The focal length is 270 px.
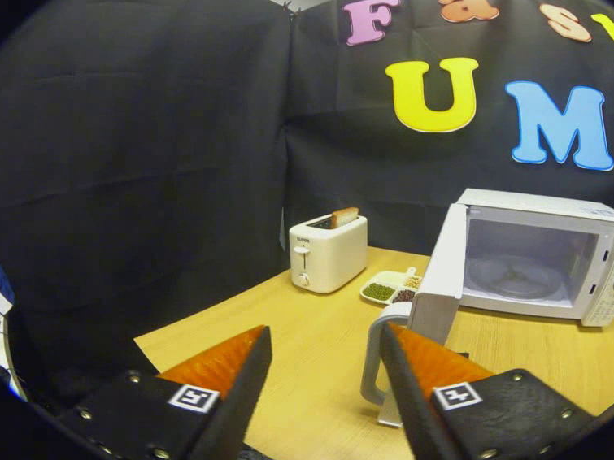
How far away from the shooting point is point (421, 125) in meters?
0.73

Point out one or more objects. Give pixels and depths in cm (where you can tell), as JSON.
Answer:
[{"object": "white handle", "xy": [372, 360]}, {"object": "divided dish", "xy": [387, 287], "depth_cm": 58.6}, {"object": "microwave", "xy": [552, 262]}, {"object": "wooden table", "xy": [304, 401], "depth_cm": 29.0}, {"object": "white toaster", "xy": [327, 253], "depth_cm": 54.9}, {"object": "turntable", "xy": [516, 279], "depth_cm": 44.9}]

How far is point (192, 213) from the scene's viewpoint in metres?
0.79

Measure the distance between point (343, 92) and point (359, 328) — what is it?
892 mm

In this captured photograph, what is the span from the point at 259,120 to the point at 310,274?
671mm

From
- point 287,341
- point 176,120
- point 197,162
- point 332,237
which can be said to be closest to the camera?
point 287,341

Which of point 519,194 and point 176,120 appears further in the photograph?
point 176,120

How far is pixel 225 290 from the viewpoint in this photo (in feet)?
3.01

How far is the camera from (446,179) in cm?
72.5

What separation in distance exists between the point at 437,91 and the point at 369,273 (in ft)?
2.24

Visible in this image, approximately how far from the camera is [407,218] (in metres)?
0.83

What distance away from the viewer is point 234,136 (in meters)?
0.83

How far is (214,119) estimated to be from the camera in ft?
2.50

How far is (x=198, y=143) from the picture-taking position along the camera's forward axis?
2.445ft

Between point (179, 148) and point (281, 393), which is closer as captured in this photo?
point (281, 393)

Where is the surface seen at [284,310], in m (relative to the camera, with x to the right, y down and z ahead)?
(-0.050, 0.196, 0.539)

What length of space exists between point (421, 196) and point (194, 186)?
71.5cm

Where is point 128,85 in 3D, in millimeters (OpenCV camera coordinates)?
(-523, -460, 515)
